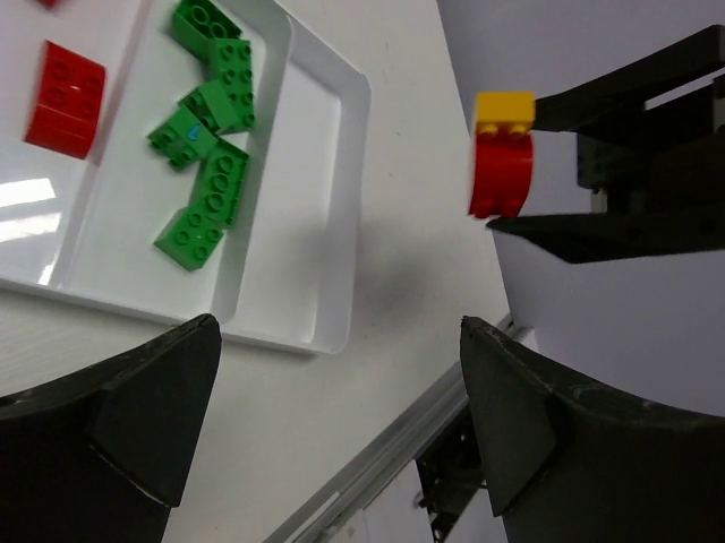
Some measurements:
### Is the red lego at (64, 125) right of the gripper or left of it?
left

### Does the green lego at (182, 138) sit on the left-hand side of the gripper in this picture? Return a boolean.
true

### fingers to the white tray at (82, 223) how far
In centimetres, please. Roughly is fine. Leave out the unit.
20

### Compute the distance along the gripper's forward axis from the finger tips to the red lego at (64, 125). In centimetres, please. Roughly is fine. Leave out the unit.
14

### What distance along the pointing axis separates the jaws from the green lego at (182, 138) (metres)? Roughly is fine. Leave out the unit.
0.17

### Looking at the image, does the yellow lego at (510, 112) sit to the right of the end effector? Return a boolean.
true

